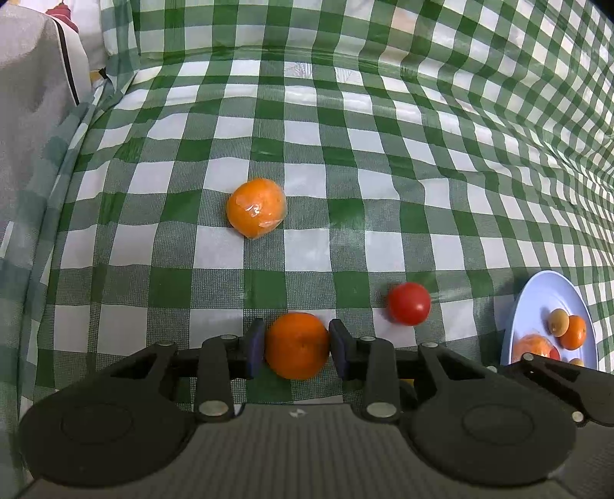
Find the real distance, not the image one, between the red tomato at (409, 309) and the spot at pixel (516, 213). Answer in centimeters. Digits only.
20.4
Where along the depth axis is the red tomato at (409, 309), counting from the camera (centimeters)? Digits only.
17.5
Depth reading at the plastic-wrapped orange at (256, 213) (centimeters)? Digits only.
16.7
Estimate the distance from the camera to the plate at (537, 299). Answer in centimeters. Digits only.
20.6
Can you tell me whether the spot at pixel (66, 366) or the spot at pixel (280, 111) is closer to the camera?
spot at pixel (66, 366)
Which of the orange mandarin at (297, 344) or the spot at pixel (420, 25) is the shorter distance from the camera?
orange mandarin at (297, 344)
